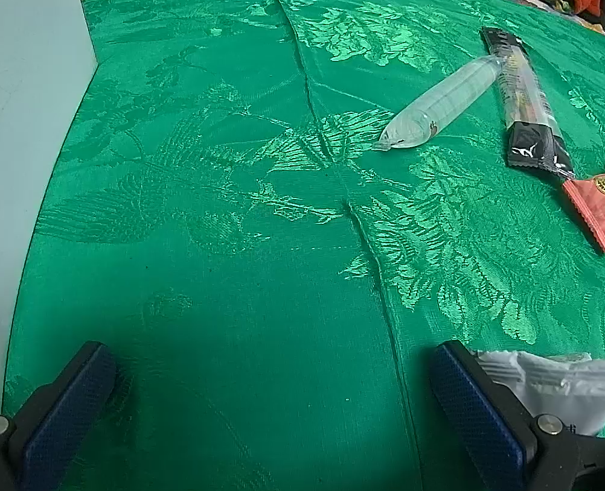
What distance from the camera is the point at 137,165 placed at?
15.6cm

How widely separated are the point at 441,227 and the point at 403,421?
0.080 m

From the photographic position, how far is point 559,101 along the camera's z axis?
0.229m

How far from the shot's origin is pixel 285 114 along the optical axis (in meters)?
0.182

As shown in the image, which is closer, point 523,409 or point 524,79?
point 523,409

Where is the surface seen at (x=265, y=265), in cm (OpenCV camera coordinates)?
(-1.3, 0.7, 13.0)

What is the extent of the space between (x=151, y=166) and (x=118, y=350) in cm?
8.6

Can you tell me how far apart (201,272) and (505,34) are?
34.5cm

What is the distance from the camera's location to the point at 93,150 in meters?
0.162

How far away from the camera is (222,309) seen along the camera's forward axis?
0.120 meters

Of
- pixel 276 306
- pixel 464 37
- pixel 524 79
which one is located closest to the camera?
pixel 276 306

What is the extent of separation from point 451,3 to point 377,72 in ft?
0.790

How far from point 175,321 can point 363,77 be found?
0.582 ft

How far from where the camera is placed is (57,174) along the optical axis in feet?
0.497

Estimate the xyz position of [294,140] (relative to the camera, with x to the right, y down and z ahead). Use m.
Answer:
(-0.003, -0.050, 0.171)

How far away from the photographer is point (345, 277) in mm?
130

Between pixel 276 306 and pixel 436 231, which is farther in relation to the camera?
pixel 436 231

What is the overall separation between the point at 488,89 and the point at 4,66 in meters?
0.277

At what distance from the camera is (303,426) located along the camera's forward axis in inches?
3.94

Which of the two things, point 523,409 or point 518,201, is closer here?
point 523,409

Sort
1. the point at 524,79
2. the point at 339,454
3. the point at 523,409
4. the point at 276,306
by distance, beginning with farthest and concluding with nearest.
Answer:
the point at 524,79 → the point at 276,306 → the point at 339,454 → the point at 523,409

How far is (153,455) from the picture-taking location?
91 mm

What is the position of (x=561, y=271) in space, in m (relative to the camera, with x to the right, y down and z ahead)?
(0.117, 0.012, 0.138)
